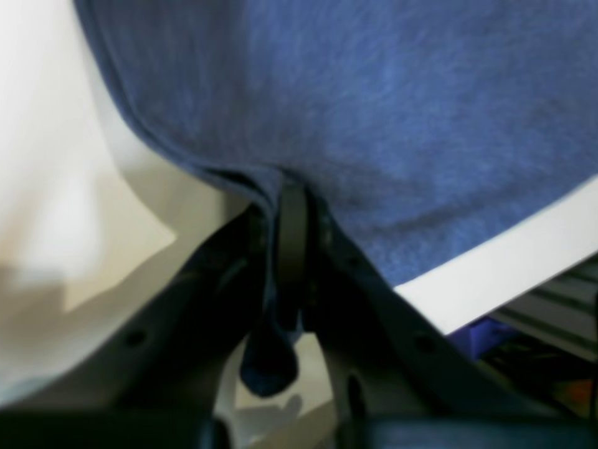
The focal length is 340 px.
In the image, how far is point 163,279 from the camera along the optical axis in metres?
0.117

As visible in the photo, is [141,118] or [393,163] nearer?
[141,118]

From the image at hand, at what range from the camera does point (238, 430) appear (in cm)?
14.0

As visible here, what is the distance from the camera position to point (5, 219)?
0.313 feet

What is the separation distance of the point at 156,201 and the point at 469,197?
0.452 ft

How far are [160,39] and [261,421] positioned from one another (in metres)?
0.150

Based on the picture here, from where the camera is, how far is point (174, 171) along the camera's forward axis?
11.1 cm

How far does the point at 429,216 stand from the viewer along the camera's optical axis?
151mm

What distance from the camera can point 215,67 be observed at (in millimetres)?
106

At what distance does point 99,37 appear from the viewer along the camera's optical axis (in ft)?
0.314

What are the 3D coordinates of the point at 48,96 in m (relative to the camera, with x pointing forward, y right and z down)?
(0.093, -0.071, -0.036)

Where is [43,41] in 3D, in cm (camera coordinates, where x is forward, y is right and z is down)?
(9.0, -7.0, -5.0)

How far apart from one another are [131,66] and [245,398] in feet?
0.419

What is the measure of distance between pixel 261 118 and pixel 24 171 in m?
0.073

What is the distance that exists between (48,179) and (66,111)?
2.1 centimetres

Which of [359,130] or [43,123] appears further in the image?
[359,130]

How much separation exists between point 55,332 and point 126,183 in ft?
0.177

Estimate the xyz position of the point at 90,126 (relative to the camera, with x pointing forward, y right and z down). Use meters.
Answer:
(0.100, -0.063, -0.029)

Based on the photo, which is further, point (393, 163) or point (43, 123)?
point (393, 163)

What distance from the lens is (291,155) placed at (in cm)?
12.3

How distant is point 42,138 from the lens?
0.312ft
